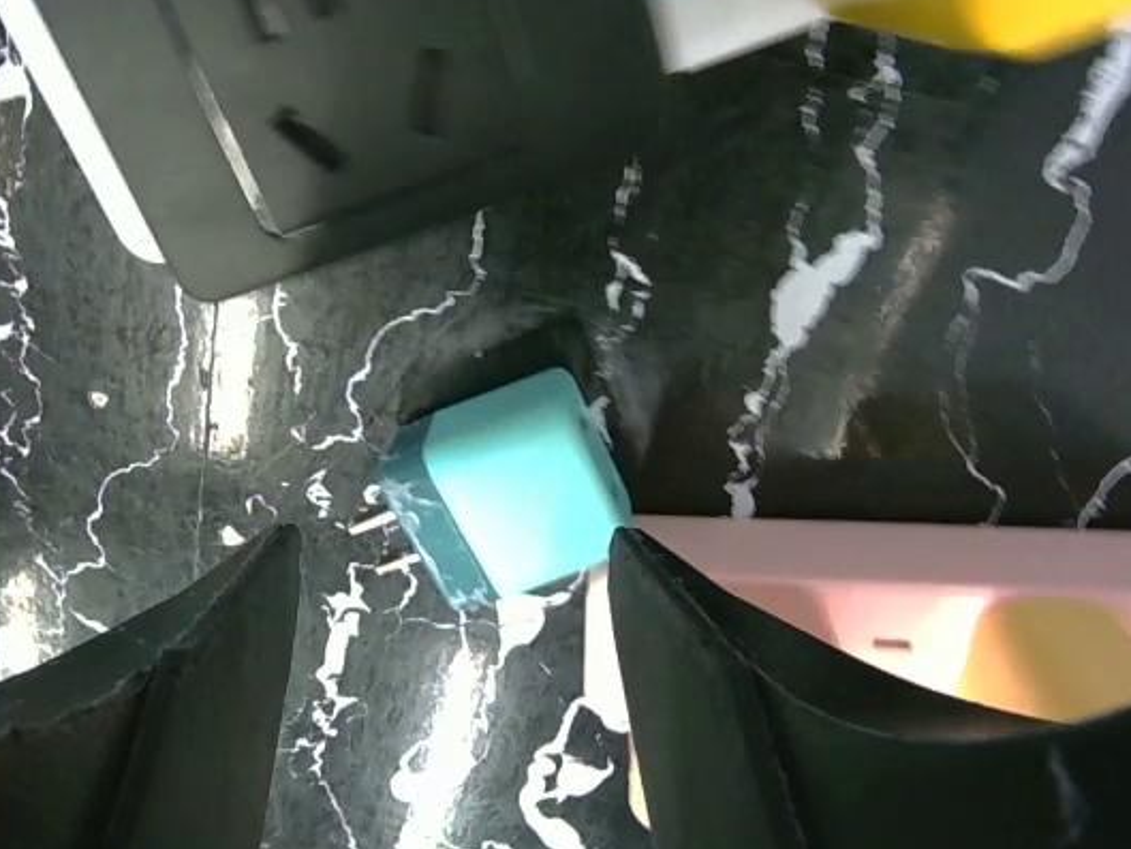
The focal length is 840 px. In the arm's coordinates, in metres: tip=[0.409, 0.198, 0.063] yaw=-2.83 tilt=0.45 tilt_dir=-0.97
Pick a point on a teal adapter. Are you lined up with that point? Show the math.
Teal adapter: at (503, 488)
Going straight down, the gripper lands at: (471, 473)
Gap right in the picture ≈ 0.007 m
Gap up in the picture ≈ -0.003 m
Picture right, in the arm's axes = (cos(yaw), sin(yaw)) = (cos(-2.83), sin(-2.83)) = (-0.952, -0.307)
Picture up, in the arm's axes = (-sin(yaw), cos(yaw)) = (0.307, -0.952)
Move = gap right * picture right + gap up * picture up = 0.007 * (-0.952, -0.307) + (-0.003) * (0.307, -0.952) = (-0.008, 0.001) m
New position = tip + move = (0.409, 0.198) + (-0.008, 0.001) = (0.401, 0.199) m
Distance to move = sqrt((-0.008)^2 + 0.001^2) = 0.008 m
Lined up (within 0.02 m)? 0.008 < 0.02, so yes
